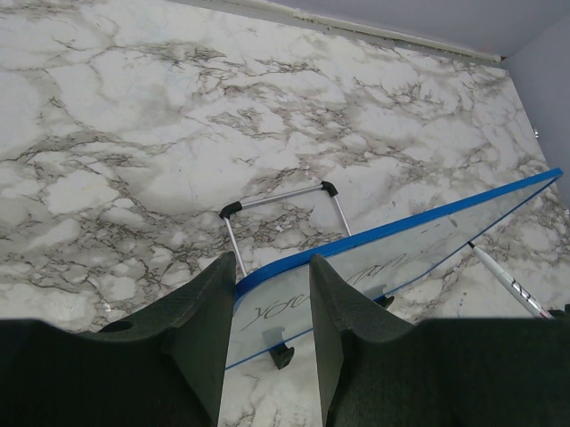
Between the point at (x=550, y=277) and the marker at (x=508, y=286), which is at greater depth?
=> The point at (x=550, y=277) is the farther one.
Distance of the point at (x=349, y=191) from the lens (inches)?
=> About 18.2 in.
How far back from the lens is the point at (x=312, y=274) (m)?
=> Roughly 0.128 m.
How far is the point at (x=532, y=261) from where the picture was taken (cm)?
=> Looks like 59.1 cm.
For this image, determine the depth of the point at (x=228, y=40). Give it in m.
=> Its depth is about 0.451 m.
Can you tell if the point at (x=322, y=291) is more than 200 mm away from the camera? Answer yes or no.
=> no
